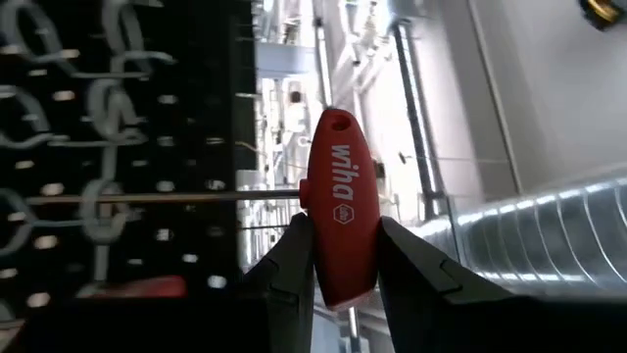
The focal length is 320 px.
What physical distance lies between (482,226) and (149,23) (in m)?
2.474

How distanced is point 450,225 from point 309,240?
9.243 ft

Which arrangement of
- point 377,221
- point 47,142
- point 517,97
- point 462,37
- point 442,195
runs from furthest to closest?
point 442,195
point 462,37
point 517,97
point 47,142
point 377,221

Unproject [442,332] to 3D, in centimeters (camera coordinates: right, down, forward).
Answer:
(2.3, 2.9, 5.9)

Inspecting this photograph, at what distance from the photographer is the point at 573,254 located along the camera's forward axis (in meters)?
1.570

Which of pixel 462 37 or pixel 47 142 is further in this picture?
pixel 462 37

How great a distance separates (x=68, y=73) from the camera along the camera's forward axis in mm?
177

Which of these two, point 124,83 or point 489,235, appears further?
point 489,235

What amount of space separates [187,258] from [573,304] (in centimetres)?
17.6

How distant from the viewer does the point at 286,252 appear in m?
0.076

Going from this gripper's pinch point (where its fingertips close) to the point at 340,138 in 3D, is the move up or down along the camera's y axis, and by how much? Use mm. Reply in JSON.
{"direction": "up", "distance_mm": 32}

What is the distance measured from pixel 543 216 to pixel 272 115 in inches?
140.61

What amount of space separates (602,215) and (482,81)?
1430 millimetres

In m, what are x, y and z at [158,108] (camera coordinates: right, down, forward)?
(-0.096, -0.042, 0.190)

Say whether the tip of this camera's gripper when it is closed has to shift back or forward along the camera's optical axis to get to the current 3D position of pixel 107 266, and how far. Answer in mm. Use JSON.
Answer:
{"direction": "forward", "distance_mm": 54}

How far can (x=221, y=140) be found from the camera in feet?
0.643

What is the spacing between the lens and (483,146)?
2.572 meters

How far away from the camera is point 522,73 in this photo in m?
2.085

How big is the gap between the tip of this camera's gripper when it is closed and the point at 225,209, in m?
0.101

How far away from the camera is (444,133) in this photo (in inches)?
117.73

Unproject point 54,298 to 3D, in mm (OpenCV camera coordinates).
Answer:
(-127, 58, 152)

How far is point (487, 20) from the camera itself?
230.4cm

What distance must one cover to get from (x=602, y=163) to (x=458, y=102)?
4.088 feet

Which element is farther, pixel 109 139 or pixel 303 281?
pixel 109 139

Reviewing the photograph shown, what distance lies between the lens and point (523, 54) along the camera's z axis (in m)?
2.051

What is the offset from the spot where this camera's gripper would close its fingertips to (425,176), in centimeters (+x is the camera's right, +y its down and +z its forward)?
(104.7, -4.9, 300.2)

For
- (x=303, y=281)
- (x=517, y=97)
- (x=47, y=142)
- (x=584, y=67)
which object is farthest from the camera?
(x=517, y=97)
